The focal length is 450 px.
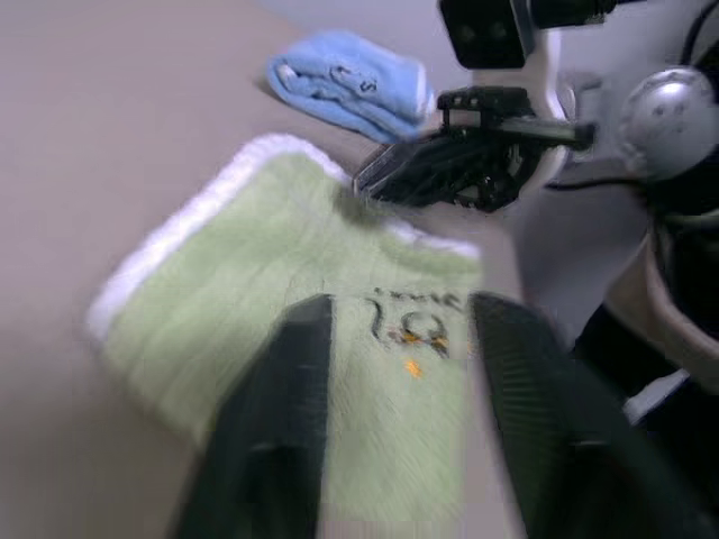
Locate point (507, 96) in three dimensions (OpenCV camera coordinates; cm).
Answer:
(7.4, -9.0, 22.1)

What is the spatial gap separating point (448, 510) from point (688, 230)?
296 mm

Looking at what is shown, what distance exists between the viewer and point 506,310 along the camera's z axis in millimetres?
93

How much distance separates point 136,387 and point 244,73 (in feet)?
1.193

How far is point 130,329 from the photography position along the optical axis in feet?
0.529

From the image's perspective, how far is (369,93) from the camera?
0.408m

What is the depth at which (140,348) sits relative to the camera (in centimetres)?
15.8

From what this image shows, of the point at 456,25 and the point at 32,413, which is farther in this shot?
the point at 456,25

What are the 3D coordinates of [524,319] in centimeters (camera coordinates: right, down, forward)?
(3.3, 0.9, 8.8)

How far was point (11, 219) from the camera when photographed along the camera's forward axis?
0.185 metres

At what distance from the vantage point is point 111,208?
0.210 meters

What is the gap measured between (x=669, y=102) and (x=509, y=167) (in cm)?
11.4

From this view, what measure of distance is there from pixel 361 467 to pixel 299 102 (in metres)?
0.346

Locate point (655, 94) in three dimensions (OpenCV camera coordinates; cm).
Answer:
(17.3, -10.6, 25.6)

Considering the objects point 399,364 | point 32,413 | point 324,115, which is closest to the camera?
point 32,413

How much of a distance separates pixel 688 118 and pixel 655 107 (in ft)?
0.064

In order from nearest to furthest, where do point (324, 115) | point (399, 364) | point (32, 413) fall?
point (32, 413) < point (399, 364) < point (324, 115)

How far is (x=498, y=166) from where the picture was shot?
0.227 metres

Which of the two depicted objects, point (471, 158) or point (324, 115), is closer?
point (471, 158)

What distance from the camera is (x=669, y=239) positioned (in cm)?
35.0

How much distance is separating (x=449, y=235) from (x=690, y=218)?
0.566 feet

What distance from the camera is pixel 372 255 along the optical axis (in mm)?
244

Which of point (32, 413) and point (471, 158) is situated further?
point (471, 158)
